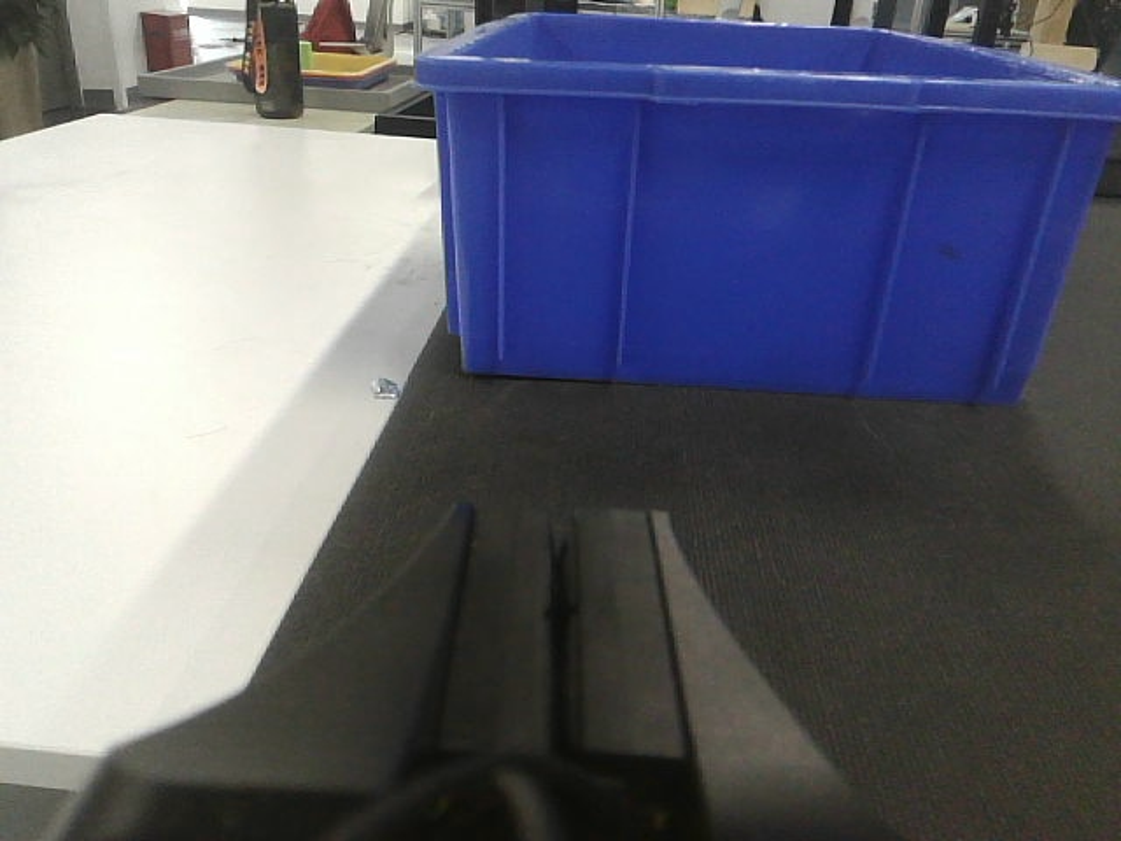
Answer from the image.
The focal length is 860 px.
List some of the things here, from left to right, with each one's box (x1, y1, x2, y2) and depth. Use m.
1. gray tray: [138, 58, 422, 114], 1.275 m
2. black cylindrical bottle: [252, 0, 303, 119], 1.126 m
3. blue plastic bin: [417, 14, 1121, 403], 0.443 m

